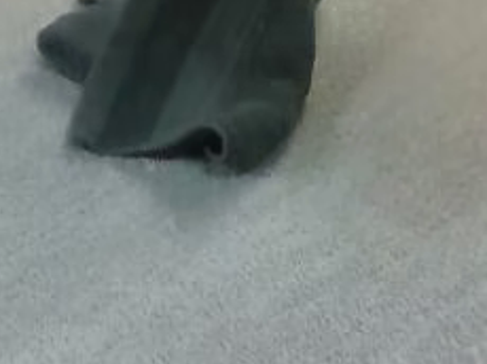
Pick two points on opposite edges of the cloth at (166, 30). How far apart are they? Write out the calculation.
Physical span ≈ 13.2 cm
Edges: (60, 17), (315, 50)
Span in the image = sqrt((315 - 60)^2 + (50 - 17)^2) = 257 px
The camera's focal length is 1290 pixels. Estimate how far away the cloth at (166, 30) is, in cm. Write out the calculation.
Distance from the camera = focal length * physical span / span in the image = 1290 * 13.2 / 257 = 66.3 cm
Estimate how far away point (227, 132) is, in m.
0.621
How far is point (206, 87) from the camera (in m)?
0.640
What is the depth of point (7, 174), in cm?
62.0
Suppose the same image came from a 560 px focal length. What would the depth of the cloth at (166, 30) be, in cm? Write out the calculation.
Distance from the camera = focal length * physical span / span in the image = 560 * 13.2 / 257 = 28.8 cm
